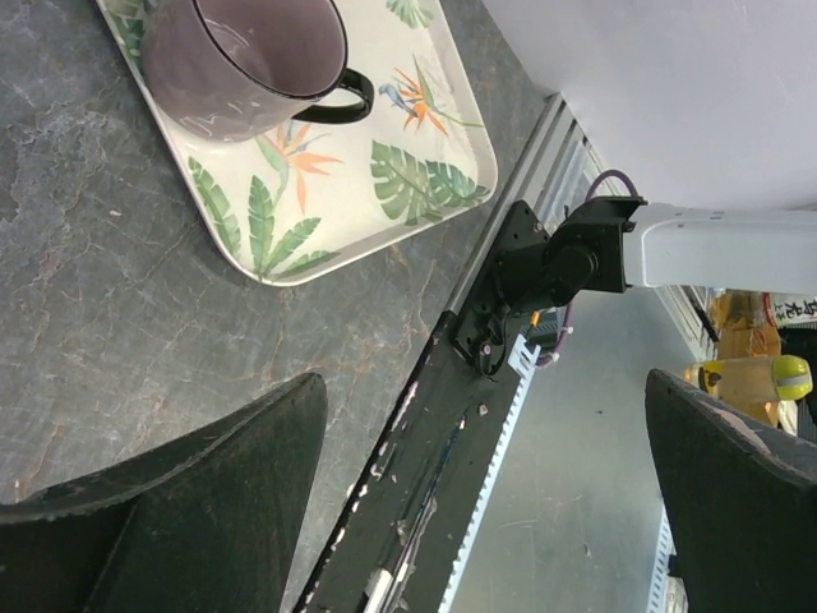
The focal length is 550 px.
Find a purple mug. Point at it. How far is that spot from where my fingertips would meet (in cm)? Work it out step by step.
Where the fingertips would meet: at (483, 377), depth ≈ 14.9 cm
Purple mug: at (204, 60), depth ≈ 27.3 cm
Forward = object depth - fingertip depth = 27.3 - 14.9 = 12.4 cm
Right of the fingertips ≈ -14.1 cm
Down from the fingertips ≈ -14.2 cm
Distance = √(forward² + right² + down²) = √(12.4² + (-14.1)² + (-14.2)²) = 23.5 cm
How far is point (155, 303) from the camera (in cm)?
30.9
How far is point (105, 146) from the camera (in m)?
0.30
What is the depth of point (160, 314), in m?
0.31
